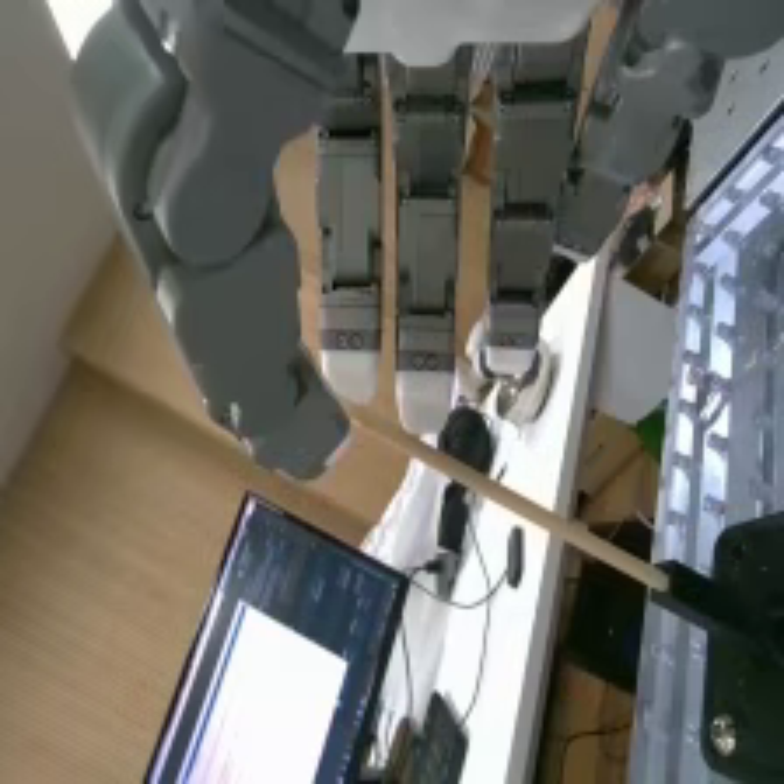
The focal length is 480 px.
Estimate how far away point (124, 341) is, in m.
2.520
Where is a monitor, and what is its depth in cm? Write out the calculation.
Position in the image: (281, 680)
Edge pixels: (198, 638), (376, 701)
Size in pixels = √((376 - 198)² + (701 - 638)²) = 189 px
Physical size ≈ 32.3 cm
Depth = focal length · physical size / size in pixels = 480 · 32.3 / 189 = 82.0 cm
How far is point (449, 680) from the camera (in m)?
0.725
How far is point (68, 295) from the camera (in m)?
2.442
